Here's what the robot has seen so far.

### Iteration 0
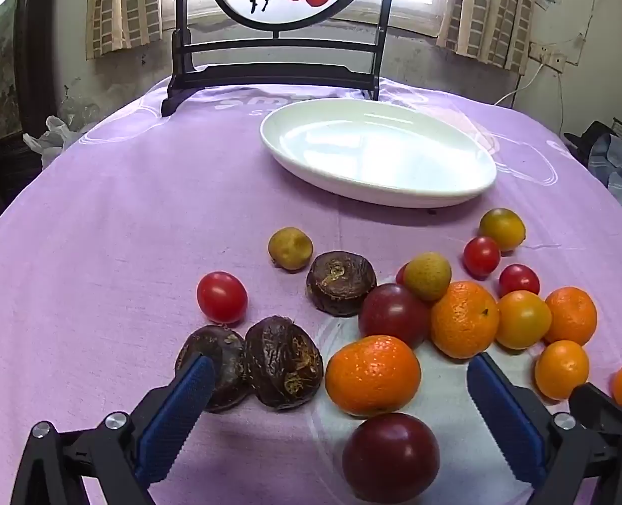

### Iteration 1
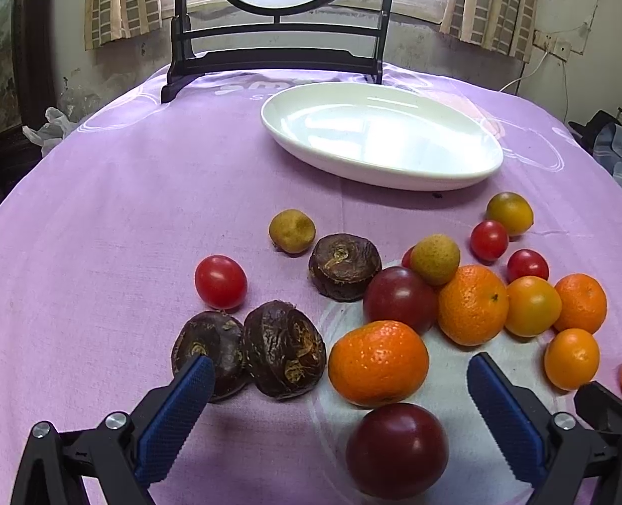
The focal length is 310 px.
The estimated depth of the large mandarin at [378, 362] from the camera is 11.1 centimeters.
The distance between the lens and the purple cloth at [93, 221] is 21.3 centimeters.
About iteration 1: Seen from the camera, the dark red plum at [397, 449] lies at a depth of 8.7 centimeters.
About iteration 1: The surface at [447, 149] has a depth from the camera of 31.0 centimeters.
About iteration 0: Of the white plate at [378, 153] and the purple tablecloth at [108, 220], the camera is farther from the white plate.
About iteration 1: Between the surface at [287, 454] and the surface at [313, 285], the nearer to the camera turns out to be the surface at [287, 454].
